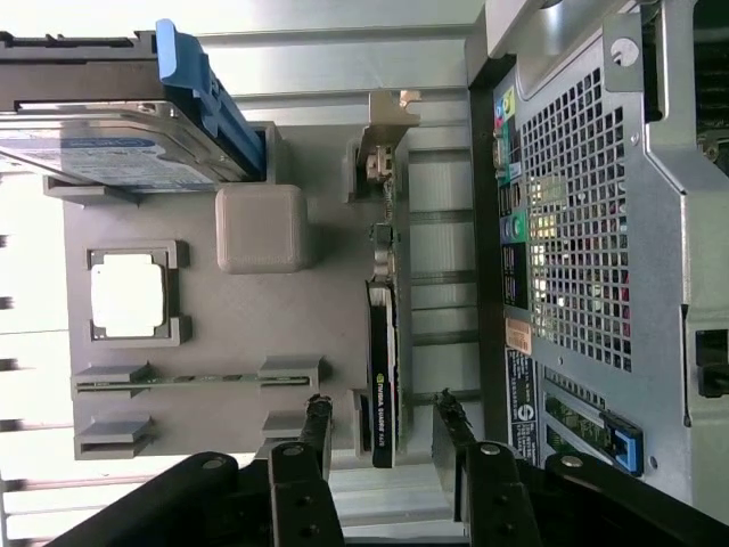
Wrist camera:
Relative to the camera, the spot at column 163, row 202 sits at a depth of 28.0 centimeters.
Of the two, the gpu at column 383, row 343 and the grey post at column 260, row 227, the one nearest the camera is the grey post.
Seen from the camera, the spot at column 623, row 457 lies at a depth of 15.5 centimeters.
